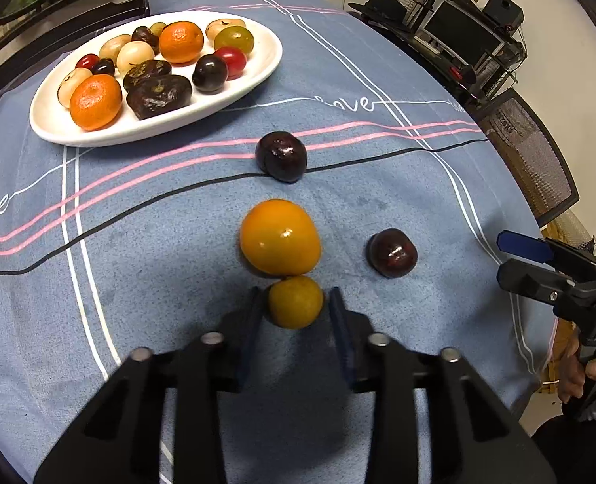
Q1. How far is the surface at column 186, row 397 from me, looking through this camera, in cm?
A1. 5.1 centimetres.

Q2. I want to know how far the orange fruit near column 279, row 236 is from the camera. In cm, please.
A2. 11.0 centimetres.

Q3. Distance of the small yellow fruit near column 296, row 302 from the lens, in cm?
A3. 11.1 centimetres.

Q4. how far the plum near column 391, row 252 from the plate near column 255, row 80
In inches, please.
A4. 5.7 inches.

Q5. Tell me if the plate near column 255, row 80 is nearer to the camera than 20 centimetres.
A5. Yes.

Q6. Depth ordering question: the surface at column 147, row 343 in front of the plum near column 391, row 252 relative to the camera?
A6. Yes.

